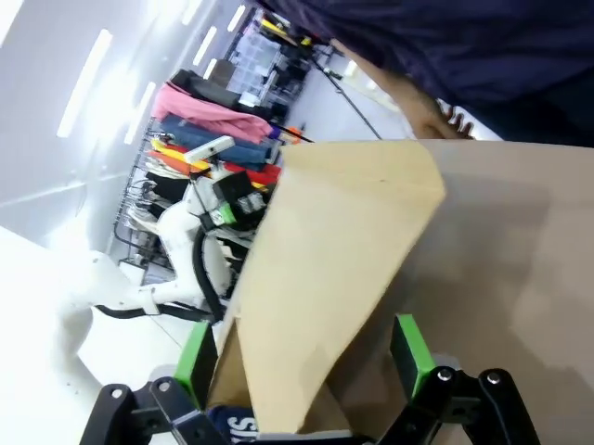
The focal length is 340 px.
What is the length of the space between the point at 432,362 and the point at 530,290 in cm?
8.7

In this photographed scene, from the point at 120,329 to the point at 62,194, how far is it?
236.2 centimetres

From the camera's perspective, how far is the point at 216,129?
180.0cm

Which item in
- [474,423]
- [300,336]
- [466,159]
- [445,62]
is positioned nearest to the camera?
[474,423]

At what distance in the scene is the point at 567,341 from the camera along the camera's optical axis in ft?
0.369

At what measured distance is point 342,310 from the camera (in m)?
0.144

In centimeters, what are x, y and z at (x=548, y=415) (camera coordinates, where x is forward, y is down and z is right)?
(10.5, 8.5, 11.4)

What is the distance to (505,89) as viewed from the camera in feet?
0.794

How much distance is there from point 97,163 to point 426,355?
4.631 m

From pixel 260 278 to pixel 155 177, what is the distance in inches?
66.03

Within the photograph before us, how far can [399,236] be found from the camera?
0.458 ft

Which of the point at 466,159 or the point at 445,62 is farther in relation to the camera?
the point at 445,62

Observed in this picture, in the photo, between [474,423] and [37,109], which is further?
[37,109]

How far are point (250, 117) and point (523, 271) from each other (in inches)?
71.77

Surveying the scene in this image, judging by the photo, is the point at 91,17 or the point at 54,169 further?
the point at 54,169

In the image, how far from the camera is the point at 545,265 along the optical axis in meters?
0.140

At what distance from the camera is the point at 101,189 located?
13.987 feet

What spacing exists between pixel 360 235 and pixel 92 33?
3260mm

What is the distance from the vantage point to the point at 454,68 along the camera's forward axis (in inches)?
10.19

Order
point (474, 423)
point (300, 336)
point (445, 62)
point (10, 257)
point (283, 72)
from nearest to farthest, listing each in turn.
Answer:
point (474, 423), point (300, 336), point (445, 62), point (10, 257), point (283, 72)

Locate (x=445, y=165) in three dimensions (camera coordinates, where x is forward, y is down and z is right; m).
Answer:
(0.249, -0.051, 0.119)

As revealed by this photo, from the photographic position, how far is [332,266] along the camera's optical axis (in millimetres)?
173

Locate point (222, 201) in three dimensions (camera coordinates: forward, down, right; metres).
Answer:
(0.480, -0.040, -0.109)
